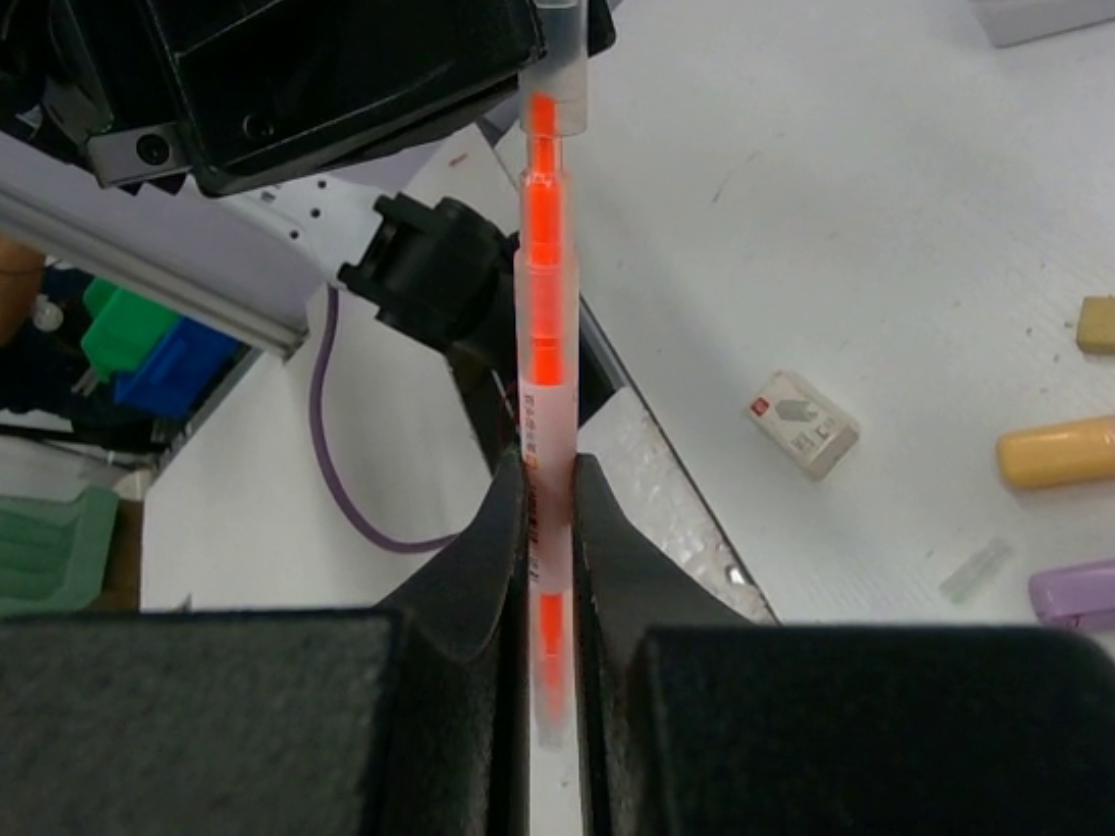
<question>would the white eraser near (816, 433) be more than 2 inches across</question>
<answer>No</answer>
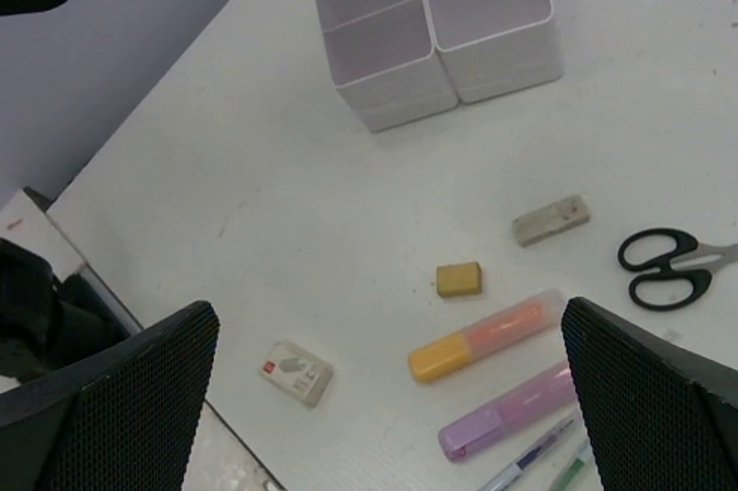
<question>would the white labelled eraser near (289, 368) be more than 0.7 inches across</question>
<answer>Yes</answer>
